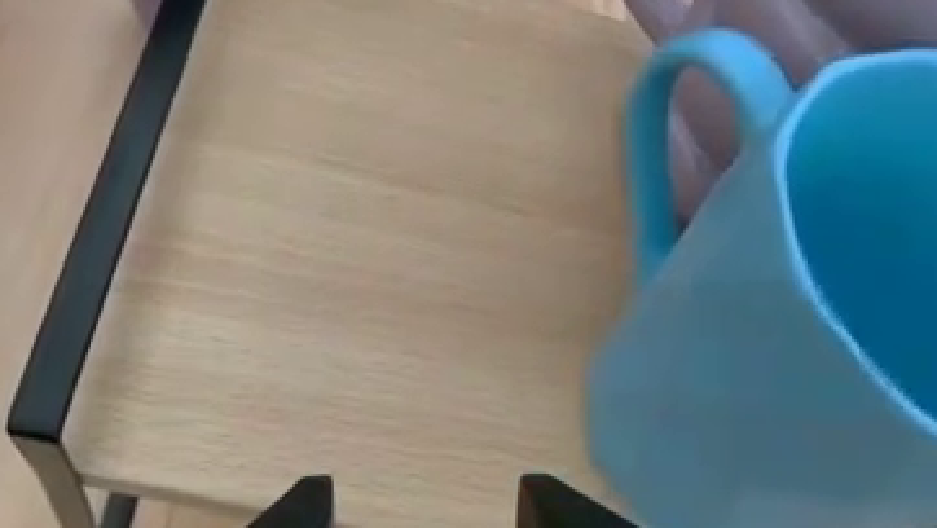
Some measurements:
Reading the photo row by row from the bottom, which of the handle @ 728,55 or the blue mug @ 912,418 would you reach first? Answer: the blue mug
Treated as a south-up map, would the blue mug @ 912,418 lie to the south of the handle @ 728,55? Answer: no
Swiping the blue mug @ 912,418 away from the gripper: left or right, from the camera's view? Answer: right
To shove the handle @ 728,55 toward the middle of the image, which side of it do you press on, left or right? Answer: right
